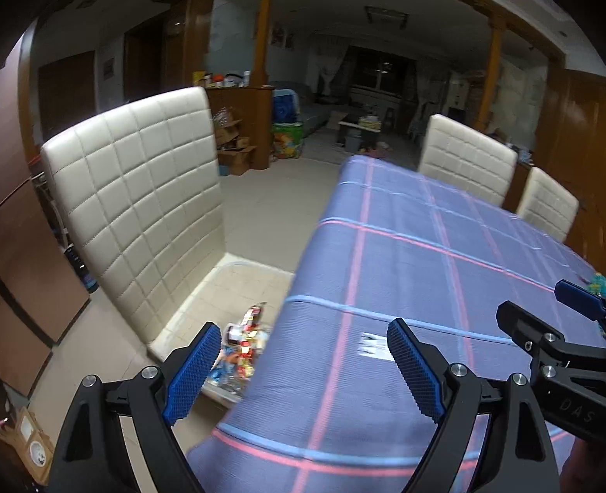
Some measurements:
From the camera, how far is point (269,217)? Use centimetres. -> It's about 175.6 centimetres away.
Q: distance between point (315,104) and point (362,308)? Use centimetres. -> I'd say 546.6 centimetres.
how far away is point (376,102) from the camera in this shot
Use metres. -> About 5.205 metres.
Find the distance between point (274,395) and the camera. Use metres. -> Point (274,395) sits about 0.175 metres away.
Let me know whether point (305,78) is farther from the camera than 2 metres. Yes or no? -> yes
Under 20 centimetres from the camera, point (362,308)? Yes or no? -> no
